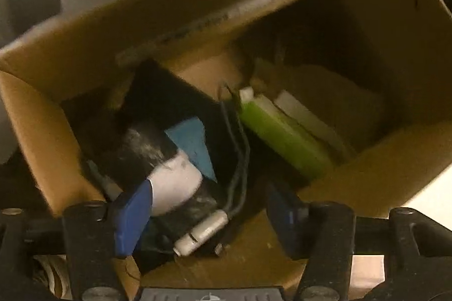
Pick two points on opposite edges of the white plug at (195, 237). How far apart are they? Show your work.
Physical span ≈ 3.8 cm
Endpoints: (176, 254), (226, 213)
Apparent span = √((226 − 176)² + (254 − 213)²) = 65 px
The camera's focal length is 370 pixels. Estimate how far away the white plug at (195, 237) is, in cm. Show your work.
Distance from the camera = focal length × physical span ÷ apparent span = 370 × 3.8 ÷ 65 = 21.6 cm
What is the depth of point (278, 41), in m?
0.333
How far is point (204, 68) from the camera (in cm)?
33.4
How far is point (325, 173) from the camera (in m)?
0.267
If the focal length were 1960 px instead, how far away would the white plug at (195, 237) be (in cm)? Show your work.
Distance from the camera = focal length × physical span ÷ apparent span = 1960 × 3.8 ÷ 65 = 114.6 cm
